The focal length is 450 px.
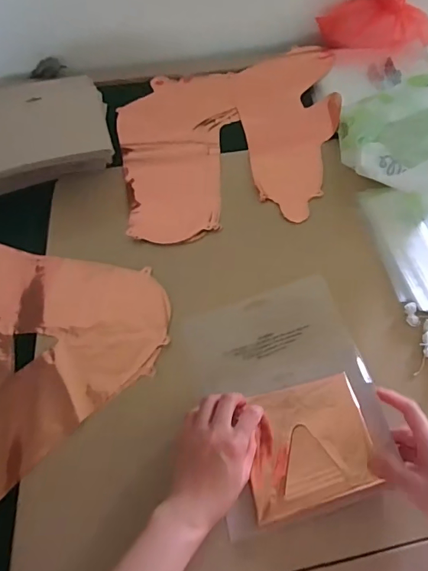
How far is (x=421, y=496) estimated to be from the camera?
38.4 centimetres

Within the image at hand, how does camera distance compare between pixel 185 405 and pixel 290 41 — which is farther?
pixel 290 41

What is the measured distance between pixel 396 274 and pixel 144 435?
378mm

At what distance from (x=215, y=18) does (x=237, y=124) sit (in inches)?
9.12

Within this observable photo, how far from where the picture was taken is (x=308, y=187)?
2.268 ft

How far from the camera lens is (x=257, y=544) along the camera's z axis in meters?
0.459

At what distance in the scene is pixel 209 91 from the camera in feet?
2.764

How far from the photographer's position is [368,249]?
0.613 m

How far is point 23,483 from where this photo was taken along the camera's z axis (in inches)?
20.59

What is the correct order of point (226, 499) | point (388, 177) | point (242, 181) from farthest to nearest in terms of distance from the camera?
point (242, 181) → point (388, 177) → point (226, 499)

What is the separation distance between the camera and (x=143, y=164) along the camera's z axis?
2.521 feet

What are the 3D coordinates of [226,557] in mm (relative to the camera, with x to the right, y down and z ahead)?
(16, 264, 458)

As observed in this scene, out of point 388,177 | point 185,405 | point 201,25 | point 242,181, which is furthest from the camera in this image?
point 201,25

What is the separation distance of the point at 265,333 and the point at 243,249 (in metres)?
0.135

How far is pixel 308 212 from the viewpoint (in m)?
0.664

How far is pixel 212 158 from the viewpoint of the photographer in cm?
75.4

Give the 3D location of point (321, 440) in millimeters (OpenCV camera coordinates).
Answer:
(119, 167, 482)

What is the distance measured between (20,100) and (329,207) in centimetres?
50.7

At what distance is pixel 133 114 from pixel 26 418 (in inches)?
21.25

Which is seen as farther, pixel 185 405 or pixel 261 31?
pixel 261 31

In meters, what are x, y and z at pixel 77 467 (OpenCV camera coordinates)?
(-0.141, 0.194, 0.519)

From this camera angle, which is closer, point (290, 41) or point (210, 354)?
point (210, 354)

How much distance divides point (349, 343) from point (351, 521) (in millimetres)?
192
